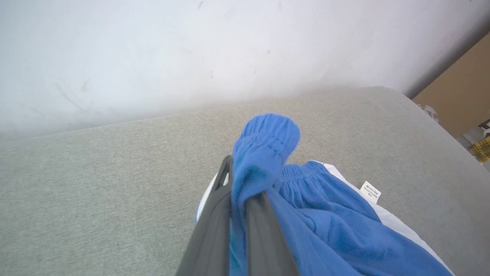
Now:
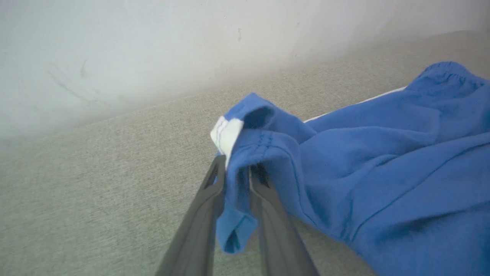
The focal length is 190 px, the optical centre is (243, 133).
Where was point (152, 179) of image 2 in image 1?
[140, 170]
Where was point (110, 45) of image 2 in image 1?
[112, 71]
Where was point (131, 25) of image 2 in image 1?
[131, 60]
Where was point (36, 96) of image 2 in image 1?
[38, 100]
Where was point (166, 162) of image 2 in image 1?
[150, 160]
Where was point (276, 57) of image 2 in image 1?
[238, 92]
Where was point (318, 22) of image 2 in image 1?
[270, 72]
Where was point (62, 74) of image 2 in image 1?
[66, 87]
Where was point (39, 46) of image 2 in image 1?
[55, 65]
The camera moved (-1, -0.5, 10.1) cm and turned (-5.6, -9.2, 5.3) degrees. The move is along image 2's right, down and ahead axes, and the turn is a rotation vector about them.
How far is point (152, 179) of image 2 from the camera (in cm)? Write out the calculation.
Match in image 1: (140, 170)
Lens distortion: small
Corrected for the turn = (140, 170) rotated by (5.6, 9.2, -5.3) degrees = (180, 156)
Parallax in x = 180 - 152 = 28 px
Pixels from centre = 180 - 243 = -63 px
Depth = (focal length × move right - pixels from centre × move ahead) / parallax = (190 × (-1) - (-63) × 10.1) / 28 = (-190 - (-636.3)) / 28 = 446.3 / 28 = 15.9 cm
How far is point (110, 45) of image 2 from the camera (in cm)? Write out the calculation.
Match in image 1: (112, 71)
Lens distortion: small
Corrected for the turn = (112, 71) rotated by (5.6, 9.2, -5.3) degrees = (144, 67)
Parallax in x = 144 - 110 = 34 px
Pixels from centre = 144 - 243 = -99 px
Depth = (focal length × move right - pixels from centre × move ahead) / parallax = (190 × (-1) - (-99) × 10.1) / 34 = (-190 - (-999.9)) / 34 = 809.9 / 34 = 23.8 cm
